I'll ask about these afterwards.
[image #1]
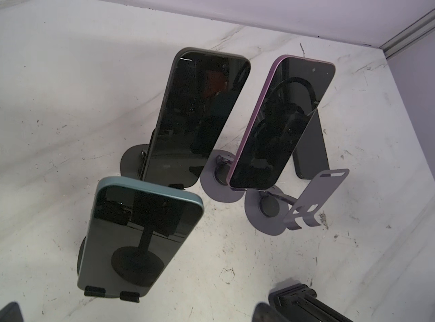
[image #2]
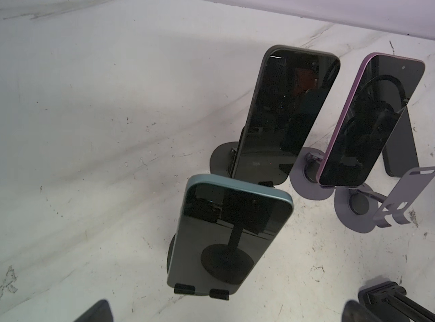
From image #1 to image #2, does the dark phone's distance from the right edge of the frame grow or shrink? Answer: Shrink.
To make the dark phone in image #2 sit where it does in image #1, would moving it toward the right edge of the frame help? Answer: No.
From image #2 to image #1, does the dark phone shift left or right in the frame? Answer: Left.
